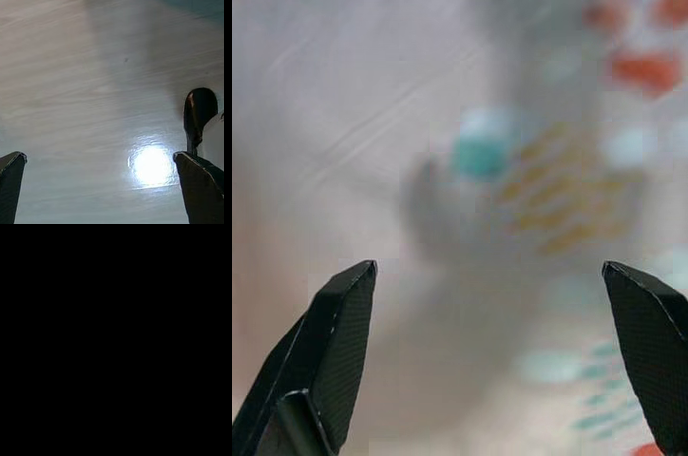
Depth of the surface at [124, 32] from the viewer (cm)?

approx. 61.4 cm

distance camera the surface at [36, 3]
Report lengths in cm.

approx. 61.0 cm

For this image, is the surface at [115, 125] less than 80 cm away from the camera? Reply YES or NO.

YES

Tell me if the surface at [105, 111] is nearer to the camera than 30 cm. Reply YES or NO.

NO

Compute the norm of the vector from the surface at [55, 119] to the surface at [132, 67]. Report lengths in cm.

approx. 22.7 cm

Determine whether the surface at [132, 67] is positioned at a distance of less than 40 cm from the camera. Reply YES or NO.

NO

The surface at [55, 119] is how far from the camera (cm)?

approx. 64.0 cm

